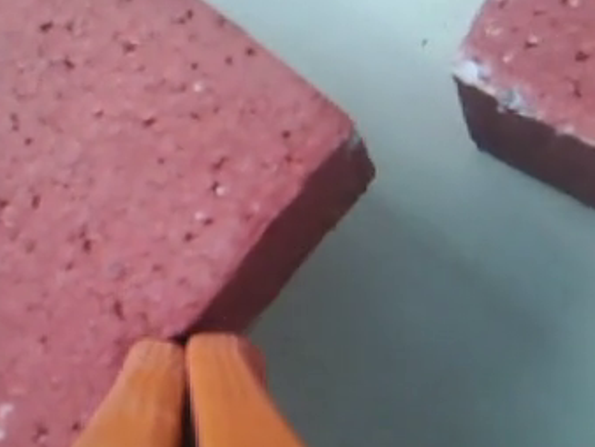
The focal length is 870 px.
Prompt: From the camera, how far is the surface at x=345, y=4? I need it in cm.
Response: 21.7 centimetres

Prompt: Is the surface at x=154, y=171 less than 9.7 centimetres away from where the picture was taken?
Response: nope

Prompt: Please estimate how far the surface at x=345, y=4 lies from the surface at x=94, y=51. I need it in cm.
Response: 10.1 centimetres

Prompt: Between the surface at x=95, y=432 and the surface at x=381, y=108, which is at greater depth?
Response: the surface at x=381, y=108

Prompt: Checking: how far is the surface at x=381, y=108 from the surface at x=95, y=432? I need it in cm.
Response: 13.4 centimetres

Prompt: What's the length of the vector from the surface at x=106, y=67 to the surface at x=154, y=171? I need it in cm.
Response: 1.8 centimetres

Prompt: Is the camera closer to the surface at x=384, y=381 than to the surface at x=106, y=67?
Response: nope

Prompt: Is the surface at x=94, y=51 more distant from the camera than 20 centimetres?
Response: nope

